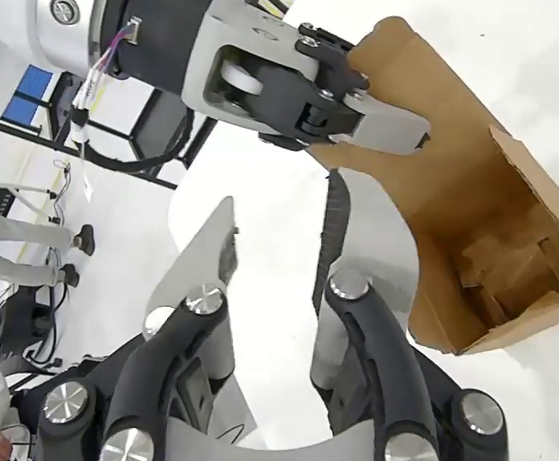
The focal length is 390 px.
From the viewpoint, the point at (317, 421) is farther than the point at (81, 407) by approximately 0.282 meters.
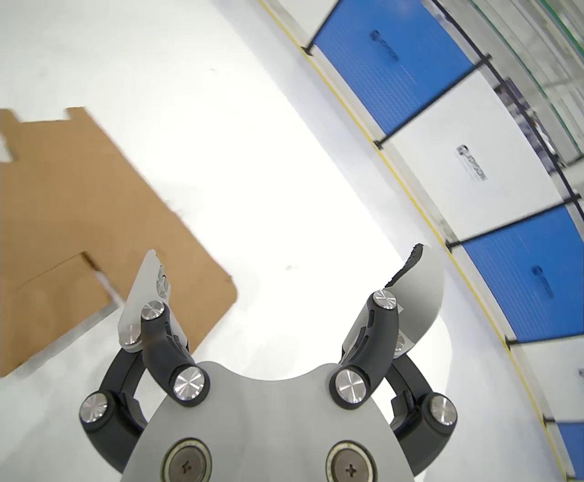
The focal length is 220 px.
From the viewpoint, the point at (515, 202) is farther than the point at (478, 450) by approximately 0.513 meters.
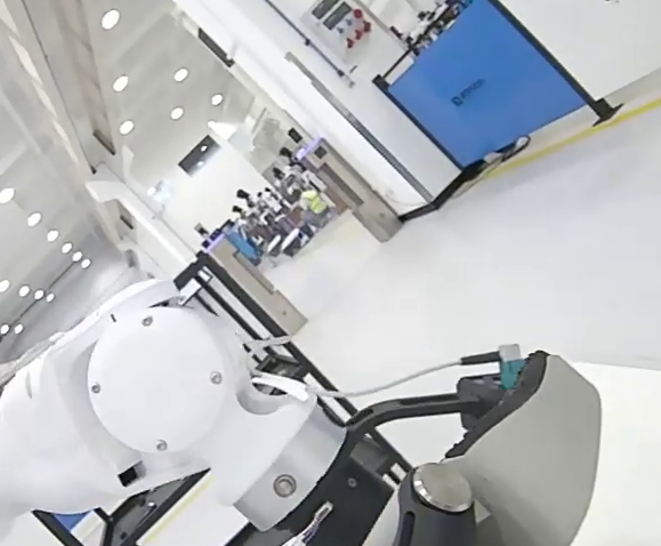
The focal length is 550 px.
From the viewpoint, the point at (343, 17) is farther than the point at (127, 370) by approximately 3.923 meters.
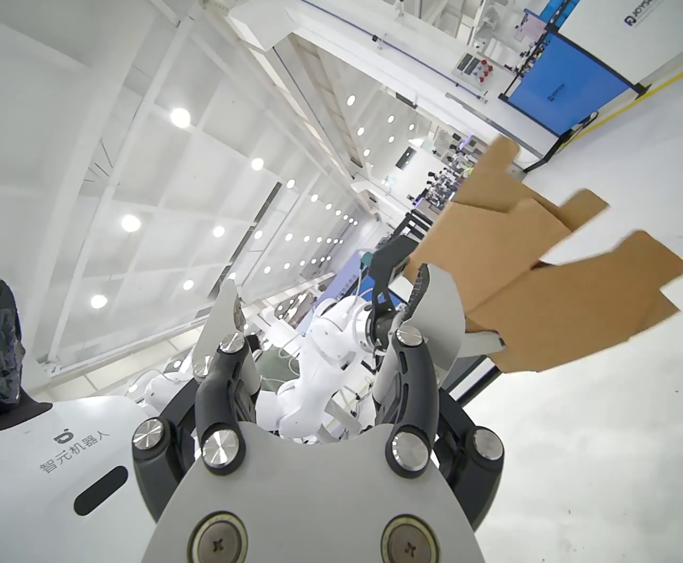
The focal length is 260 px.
From the viewpoint, the point at (395, 159) is farther than the point at (143, 96) by approximately 2.991 meters.
